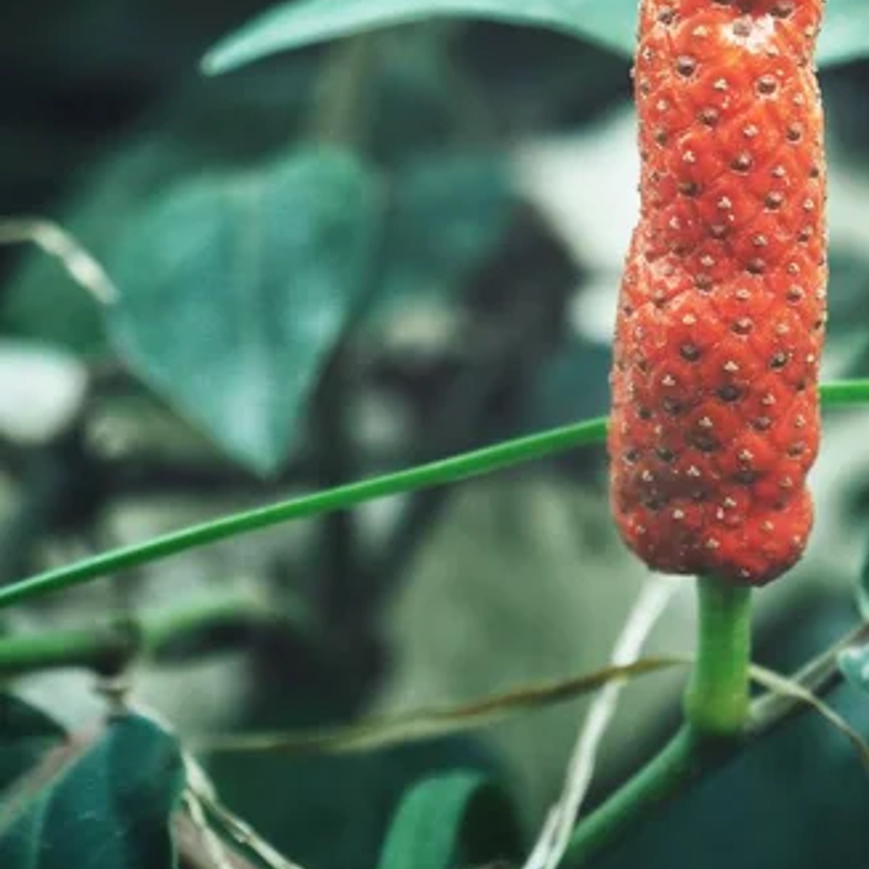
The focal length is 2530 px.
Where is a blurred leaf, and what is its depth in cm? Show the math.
Position in the image: (245, 293)
Edge pixels: (190, 415), (317, 150)
Size in pixels = √((317 - 190)² + (415 - 150)²) = 294 px
Physical size ≈ 2.4 cm
Distance = focal length × physical size / size in pixels = 2530 × 2.4 / 294 = 20.7 cm
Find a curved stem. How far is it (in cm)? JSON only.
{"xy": [721, 657], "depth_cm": 13.7}
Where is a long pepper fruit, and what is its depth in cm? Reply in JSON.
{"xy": [732, 182], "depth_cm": 12.7}
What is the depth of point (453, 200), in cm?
26.8
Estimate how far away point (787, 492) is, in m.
0.132
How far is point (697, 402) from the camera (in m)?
0.129
